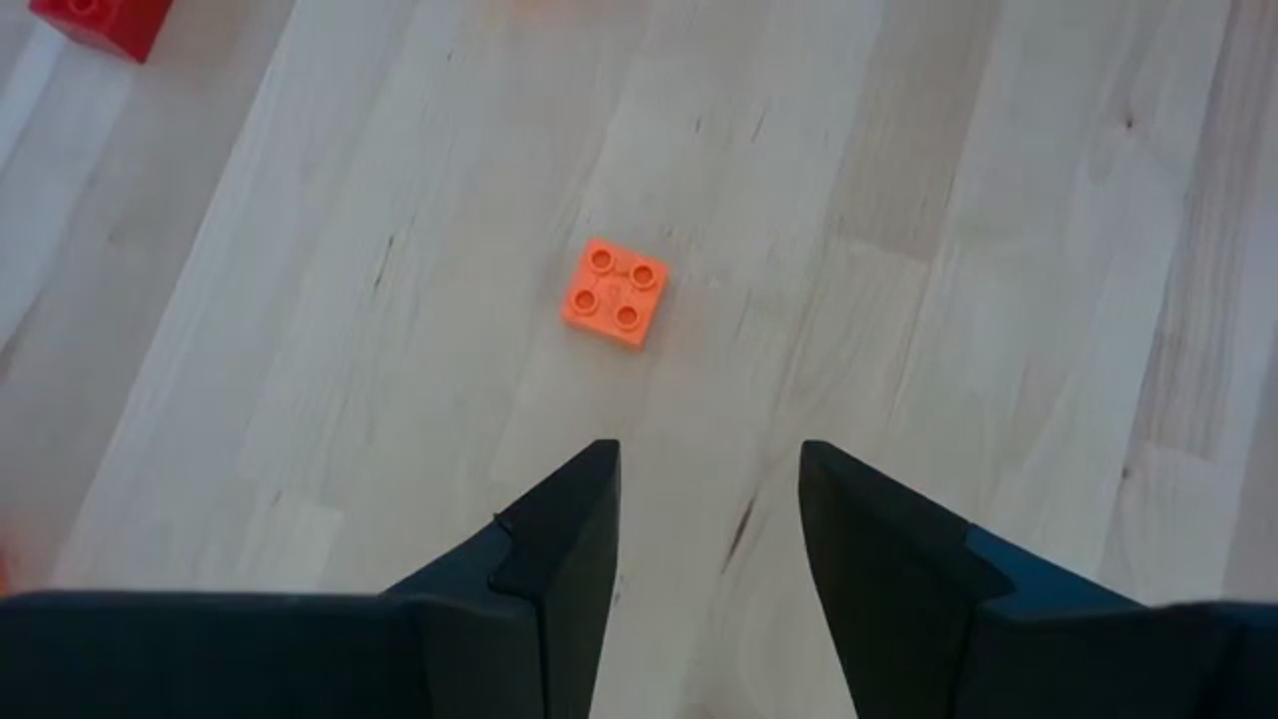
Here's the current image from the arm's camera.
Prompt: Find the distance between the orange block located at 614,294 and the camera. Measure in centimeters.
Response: Roughly 23.4 centimeters.

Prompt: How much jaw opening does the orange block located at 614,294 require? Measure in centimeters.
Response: Approximately 3.2 centimeters.

